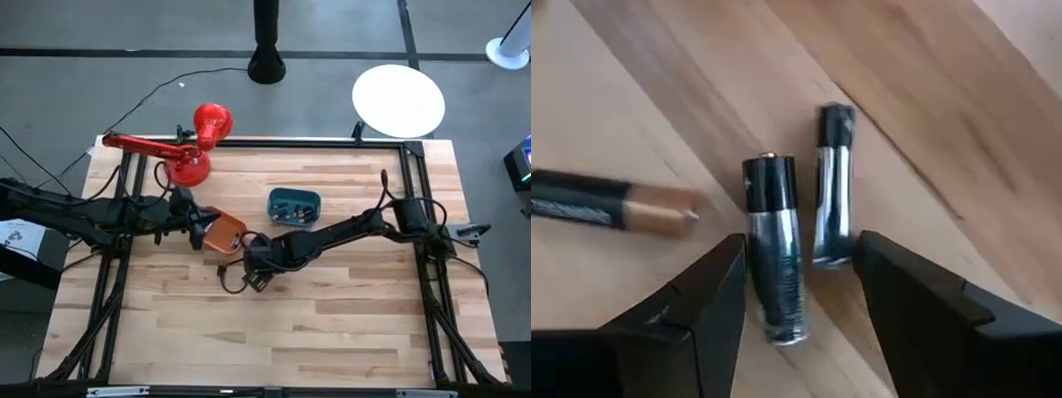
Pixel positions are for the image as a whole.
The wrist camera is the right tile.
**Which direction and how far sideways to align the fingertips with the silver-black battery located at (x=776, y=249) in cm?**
left: 1.0 cm

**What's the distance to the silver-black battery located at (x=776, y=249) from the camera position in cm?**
9.8 cm

